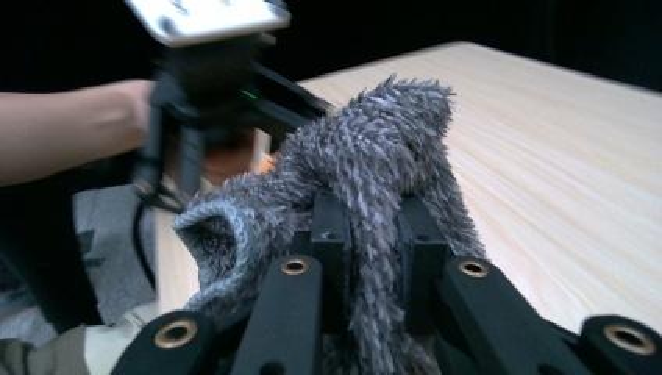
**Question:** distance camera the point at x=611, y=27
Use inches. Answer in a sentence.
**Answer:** From the viewpoint of this photo, the point at x=611, y=27 is 48.1 in away.

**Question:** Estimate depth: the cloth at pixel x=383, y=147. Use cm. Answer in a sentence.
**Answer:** From the viewpoint of this photo, the cloth at pixel x=383, y=147 is 8.7 cm away.

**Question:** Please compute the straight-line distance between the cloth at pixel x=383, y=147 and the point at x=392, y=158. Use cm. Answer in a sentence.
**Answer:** The Euclidean distance from the cloth at pixel x=383, y=147 to the point at x=392, y=158 measures 0.4 cm.

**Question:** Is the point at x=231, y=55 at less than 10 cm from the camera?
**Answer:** Nope

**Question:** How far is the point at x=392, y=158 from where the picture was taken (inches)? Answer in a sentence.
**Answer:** Looking through the camera, the point at x=392, y=158 is about 3.4 in away.

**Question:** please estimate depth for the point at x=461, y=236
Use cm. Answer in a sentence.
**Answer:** From the lens, the point at x=461, y=236 is about 9.8 cm away.

